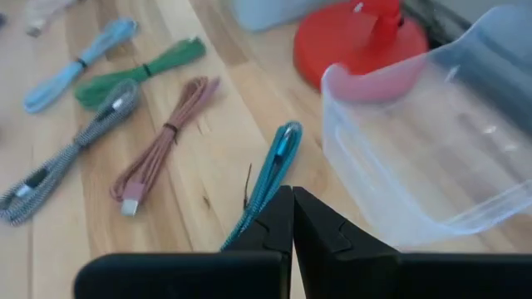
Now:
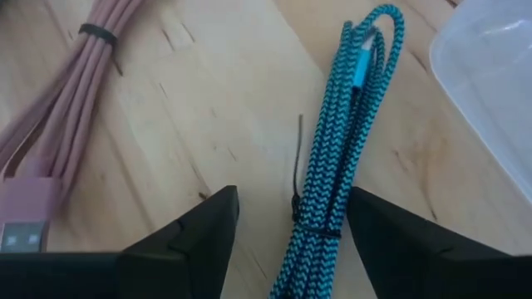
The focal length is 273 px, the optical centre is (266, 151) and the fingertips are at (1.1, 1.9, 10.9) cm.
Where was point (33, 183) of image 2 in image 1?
[136, 185]
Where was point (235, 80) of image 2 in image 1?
[226, 149]
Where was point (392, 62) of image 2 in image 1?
[297, 144]
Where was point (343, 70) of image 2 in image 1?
[274, 147]
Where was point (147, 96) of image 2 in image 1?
[186, 154]
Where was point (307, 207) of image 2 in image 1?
[249, 203]
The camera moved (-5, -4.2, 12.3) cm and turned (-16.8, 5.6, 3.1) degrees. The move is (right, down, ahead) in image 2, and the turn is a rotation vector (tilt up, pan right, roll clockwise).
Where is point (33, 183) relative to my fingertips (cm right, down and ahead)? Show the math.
In image 1: (136, 185)
Lens distortion: small
Corrected for the turn = (136, 185) rotated by (16.8, -5.6, -3.1) degrees = (101, 112)
Parallax in y = 112 − 183 = -71 px
Pixels from centre = 112 − 151 = -39 px
Depth = (focal length × move down − pixels from centre × move ahead) / parallax = (273 × (-4.2) − (-39) × 12.3) / (-71) = (-1146.6 − (-479.7)) / (-71) = -666.9 / (-71) = 9.4 cm
Right of the camera = (x − centre x) × depth / focal length = (33 − 266) × 9.4 / 273 = -8.0 cm
Down from the camera = (y − centre y) × depth / focal length = (183 − 151) × 9.4 / 273 = 1.1 cm
From the fingertips = (right, down, depth) − fingertips = (-8.0, 1.1, 9.4) − (1.1, 1.9, 10.9) = (-9.1, -0.8, -1.5) cm
Would the fingertips close on that exact spot? no
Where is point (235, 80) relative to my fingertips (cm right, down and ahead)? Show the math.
In image 1: (226, 149)
Lens distortion: small
Corrected for the turn = (226, 149) rotated by (16.8, -5.6, -3.1) degrees = (193, 69)
Parallax in x = 193 − 235 = -42 px
Pixels from centre = 193 − 266 = -73 px
Depth = (focal length × move right − pixels from centre × move ahead) / parallax = (273 × (-5) − (-73) × 12.3) / (-42) = (-1365 − (-897.9)) / (-42) = -467.1 / (-42) = 11.1 cm
Right of the camera = (x − centre x) × depth / focal length = (235 − 266) × 11.1 / 273 = -1.3 cm
Down from the camera = (y − centre y) × depth / focal length = (80 − 151) × 11.1 / 273 = -2.9 cm
From the fingertips = (right, down, depth) − fingertips = (-1.3, -2.9, 11.1) − (1.1, 1.9, 10.9) = (-2.4, -4.8, 0.2) cm
Would the fingertips close on that exact spot? no
